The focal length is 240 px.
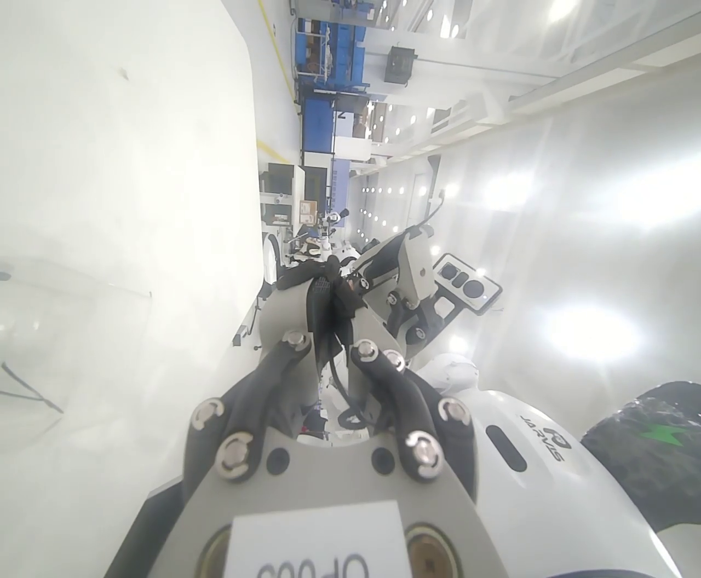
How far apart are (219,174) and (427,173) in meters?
6.97

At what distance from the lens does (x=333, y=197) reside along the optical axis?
6.36 metres

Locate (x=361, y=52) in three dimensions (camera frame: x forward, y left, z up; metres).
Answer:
(4.313, -0.424, 4.133)

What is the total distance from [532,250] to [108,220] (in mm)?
5113

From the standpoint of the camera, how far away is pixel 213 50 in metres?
0.39

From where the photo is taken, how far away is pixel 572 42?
134.56 inches

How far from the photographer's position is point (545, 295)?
3.81 m

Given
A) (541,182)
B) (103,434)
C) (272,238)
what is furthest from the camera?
(541,182)

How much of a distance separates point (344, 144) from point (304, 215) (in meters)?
4.47

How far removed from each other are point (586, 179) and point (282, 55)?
468.1cm

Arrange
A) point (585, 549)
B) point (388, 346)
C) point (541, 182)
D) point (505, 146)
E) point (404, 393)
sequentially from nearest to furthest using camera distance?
point (404, 393)
point (388, 346)
point (585, 549)
point (541, 182)
point (505, 146)

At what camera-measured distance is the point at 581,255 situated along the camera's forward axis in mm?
3372

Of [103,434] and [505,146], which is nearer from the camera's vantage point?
[103,434]

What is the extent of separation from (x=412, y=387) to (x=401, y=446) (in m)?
0.02

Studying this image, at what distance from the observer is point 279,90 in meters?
3.69

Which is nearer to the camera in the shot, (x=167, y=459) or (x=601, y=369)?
(x=167, y=459)

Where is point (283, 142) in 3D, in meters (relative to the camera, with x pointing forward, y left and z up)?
(4.127, 0.899, 2.449)

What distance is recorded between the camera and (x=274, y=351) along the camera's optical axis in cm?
9.2

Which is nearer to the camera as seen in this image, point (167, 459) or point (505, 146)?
point (167, 459)

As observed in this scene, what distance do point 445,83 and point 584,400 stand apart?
18.161ft

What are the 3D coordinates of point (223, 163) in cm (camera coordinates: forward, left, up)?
(45.3, 21.2, 22.8)

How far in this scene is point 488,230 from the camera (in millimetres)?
4772

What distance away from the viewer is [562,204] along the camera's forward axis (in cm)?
358.3
